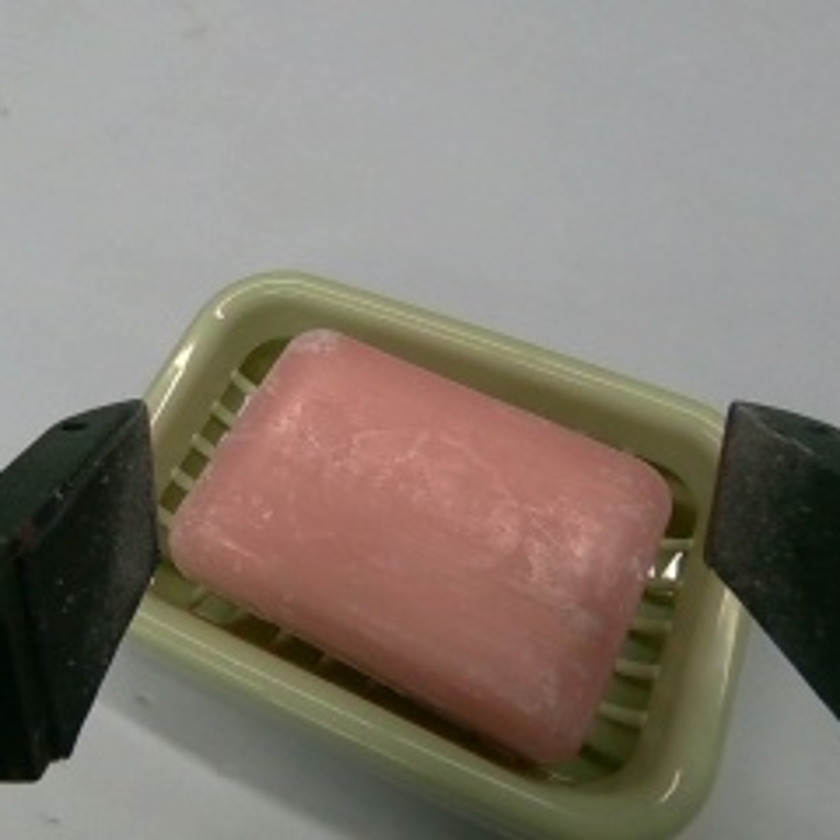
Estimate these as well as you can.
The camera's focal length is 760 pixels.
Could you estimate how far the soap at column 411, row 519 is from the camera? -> ~12.8 cm
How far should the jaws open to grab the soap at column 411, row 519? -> ~5.2 cm
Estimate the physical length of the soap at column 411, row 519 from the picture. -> ~7.6 cm
